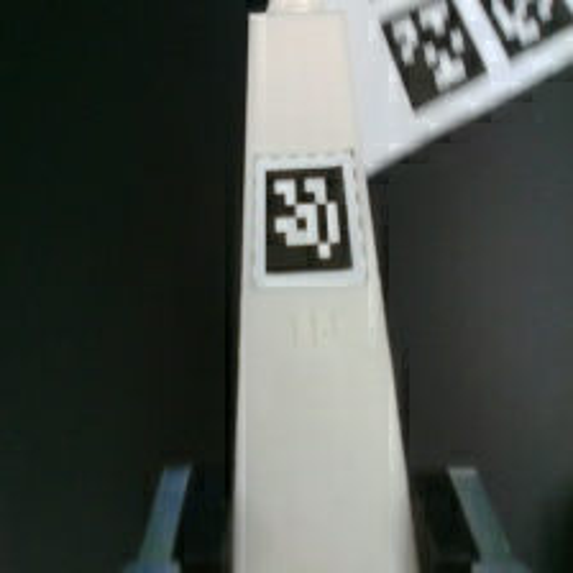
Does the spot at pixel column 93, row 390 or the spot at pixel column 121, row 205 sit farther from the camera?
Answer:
The spot at pixel column 121, row 205
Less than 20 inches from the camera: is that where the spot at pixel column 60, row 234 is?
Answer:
Yes
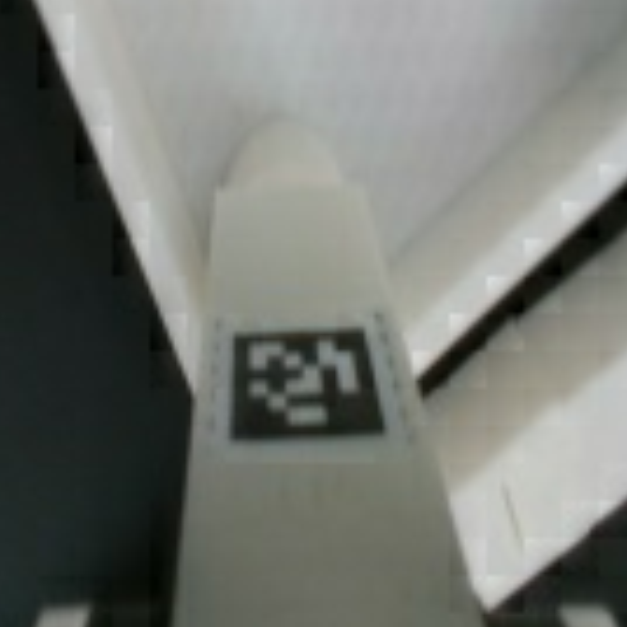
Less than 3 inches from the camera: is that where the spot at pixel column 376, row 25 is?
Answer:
No
